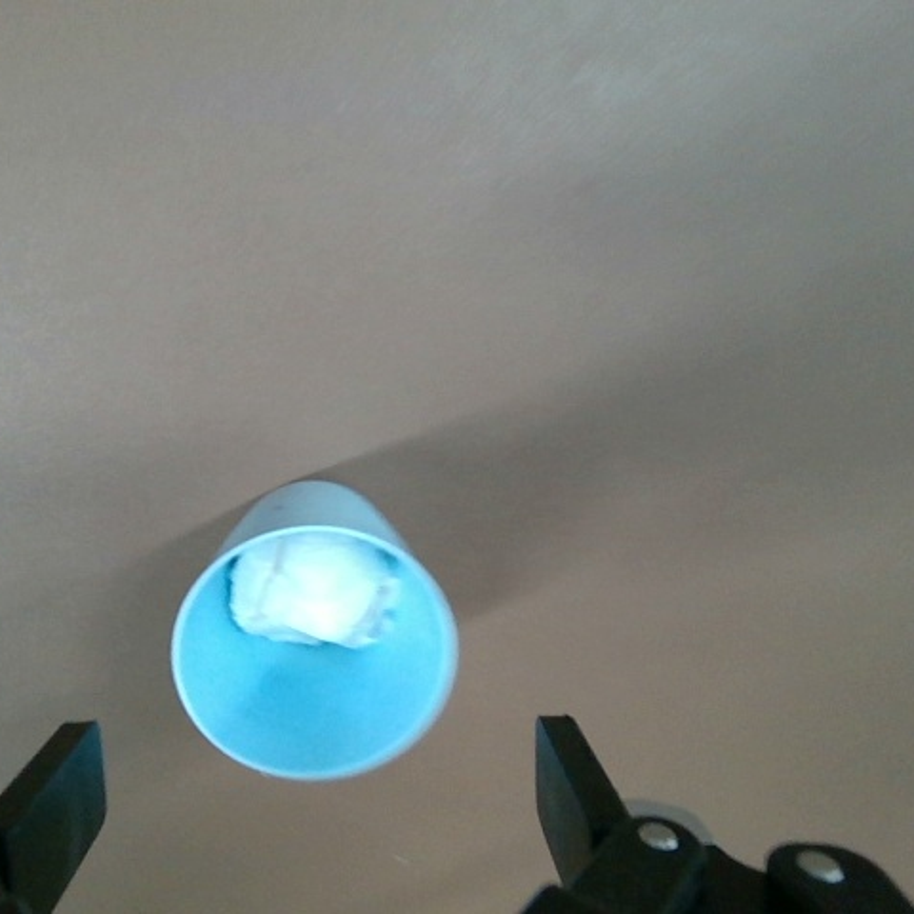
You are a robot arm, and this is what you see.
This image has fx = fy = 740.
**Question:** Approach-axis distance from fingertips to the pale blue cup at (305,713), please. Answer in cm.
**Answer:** 6.2

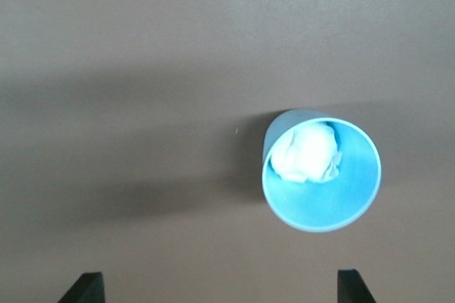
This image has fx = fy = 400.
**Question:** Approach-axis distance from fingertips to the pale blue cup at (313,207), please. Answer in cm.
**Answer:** 12.4

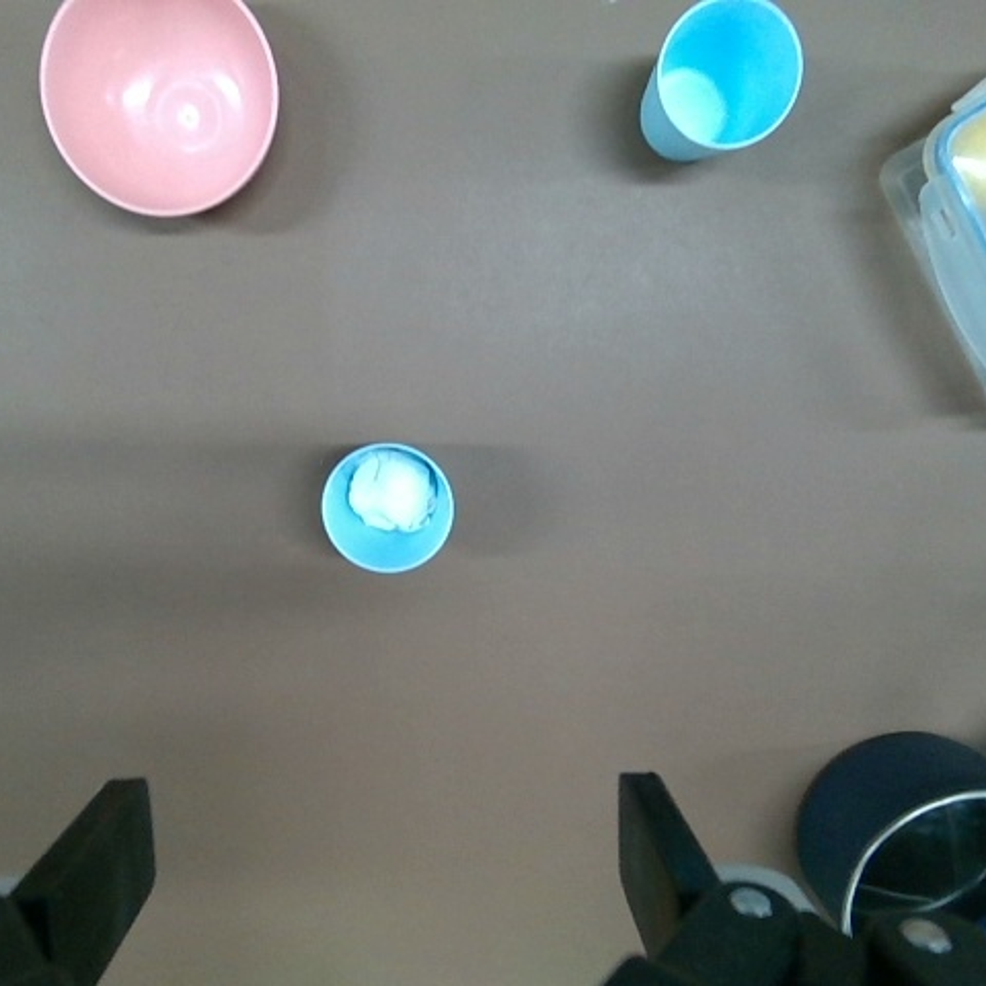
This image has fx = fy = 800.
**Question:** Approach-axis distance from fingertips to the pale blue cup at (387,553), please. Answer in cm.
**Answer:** 34.9

